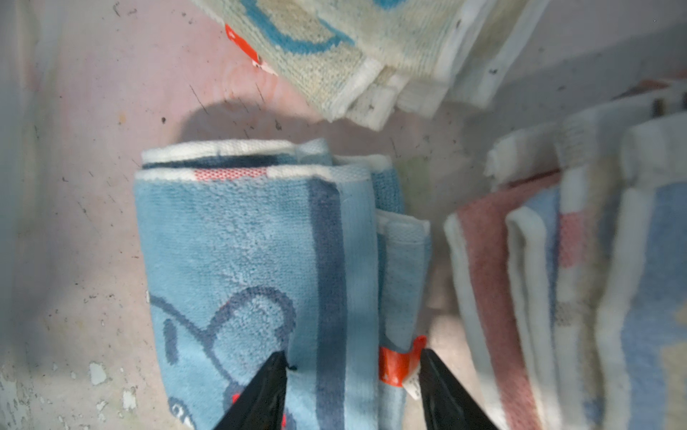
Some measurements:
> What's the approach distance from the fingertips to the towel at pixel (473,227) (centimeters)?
About 1.5 cm.
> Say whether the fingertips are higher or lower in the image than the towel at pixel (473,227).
Lower.
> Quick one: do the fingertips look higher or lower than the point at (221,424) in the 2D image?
Higher.
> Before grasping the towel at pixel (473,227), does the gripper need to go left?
No.
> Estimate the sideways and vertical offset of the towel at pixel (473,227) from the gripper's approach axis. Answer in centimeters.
Right by 4.5 cm, up by 4.7 cm.
